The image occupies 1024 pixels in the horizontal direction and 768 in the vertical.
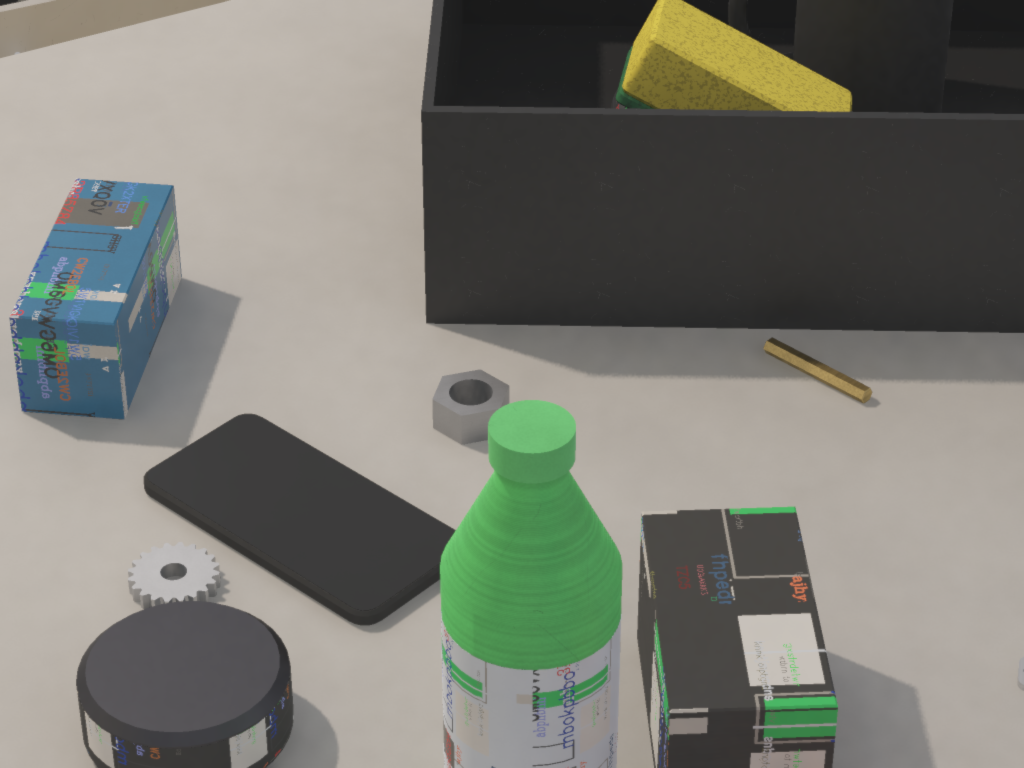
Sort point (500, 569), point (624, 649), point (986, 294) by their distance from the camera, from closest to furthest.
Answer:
point (500, 569)
point (624, 649)
point (986, 294)

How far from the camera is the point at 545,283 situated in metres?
1.31

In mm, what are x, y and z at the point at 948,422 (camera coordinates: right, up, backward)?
(203, -18, -1267)

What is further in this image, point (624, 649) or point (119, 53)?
point (119, 53)

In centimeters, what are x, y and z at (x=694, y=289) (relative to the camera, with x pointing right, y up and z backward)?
(8.8, 4.6, -131.5)

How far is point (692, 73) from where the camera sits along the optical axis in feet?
4.35

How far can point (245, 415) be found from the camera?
1.26 meters

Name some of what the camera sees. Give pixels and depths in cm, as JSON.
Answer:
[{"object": "nut", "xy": [467, 405], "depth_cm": 125.0}]

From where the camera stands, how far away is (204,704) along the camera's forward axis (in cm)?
106.4

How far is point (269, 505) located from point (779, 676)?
28.1cm

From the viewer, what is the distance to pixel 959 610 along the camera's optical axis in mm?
1161

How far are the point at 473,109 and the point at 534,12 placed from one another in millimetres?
312

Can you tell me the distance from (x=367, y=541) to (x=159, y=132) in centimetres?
37.8

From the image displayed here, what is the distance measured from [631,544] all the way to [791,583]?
0.460ft

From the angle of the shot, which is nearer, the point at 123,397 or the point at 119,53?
the point at 123,397

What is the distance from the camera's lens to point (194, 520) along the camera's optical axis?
1203mm

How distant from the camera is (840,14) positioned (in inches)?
55.87

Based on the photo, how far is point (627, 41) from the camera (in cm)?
155.0
